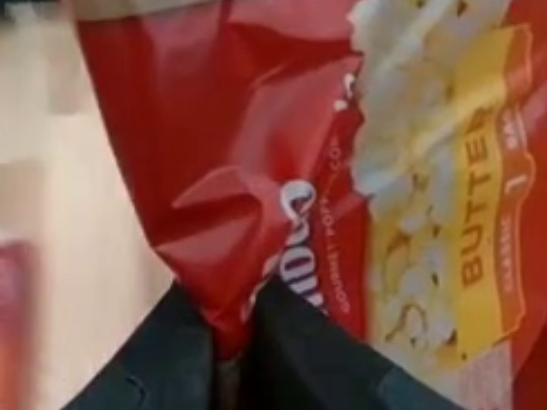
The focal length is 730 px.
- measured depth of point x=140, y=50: 8.1 cm.
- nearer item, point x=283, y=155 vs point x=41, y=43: Point x=283, y=155.
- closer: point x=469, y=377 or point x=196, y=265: Point x=196, y=265.
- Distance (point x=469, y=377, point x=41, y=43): 35.9 cm.
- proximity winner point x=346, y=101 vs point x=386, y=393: Point x=386, y=393.
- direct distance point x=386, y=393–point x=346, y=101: 4.1 cm.
